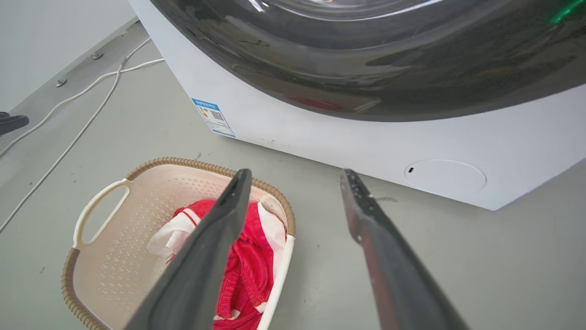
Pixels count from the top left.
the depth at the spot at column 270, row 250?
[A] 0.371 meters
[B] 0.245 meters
A
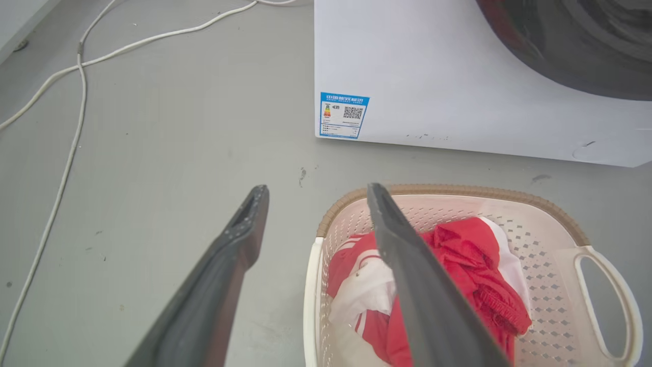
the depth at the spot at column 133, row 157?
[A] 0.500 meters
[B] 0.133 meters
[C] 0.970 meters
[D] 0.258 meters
A
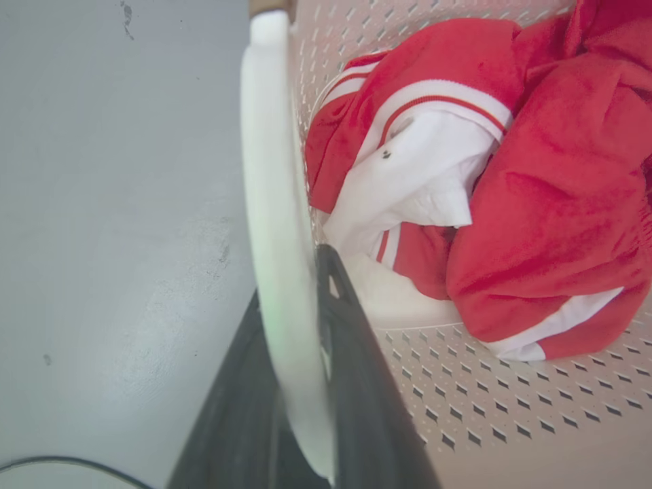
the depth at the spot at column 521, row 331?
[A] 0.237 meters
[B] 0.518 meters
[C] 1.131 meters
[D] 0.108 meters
A
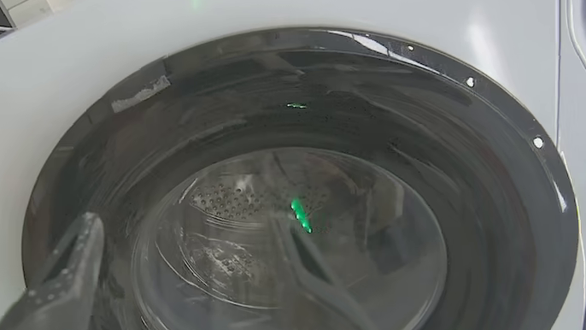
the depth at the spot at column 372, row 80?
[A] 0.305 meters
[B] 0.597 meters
A
